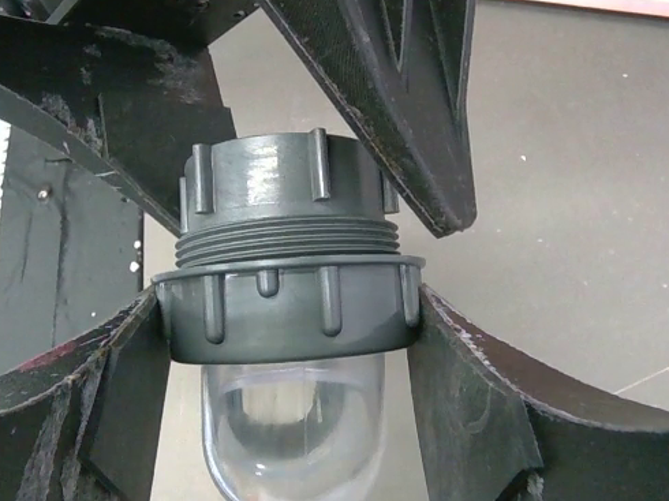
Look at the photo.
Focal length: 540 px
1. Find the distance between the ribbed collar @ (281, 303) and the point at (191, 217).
3.3 cm
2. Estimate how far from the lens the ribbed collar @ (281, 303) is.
10.8 cm
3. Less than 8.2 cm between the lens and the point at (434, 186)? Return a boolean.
false
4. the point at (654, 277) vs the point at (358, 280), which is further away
the point at (654, 277)
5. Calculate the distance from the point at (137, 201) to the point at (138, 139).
1.7 cm
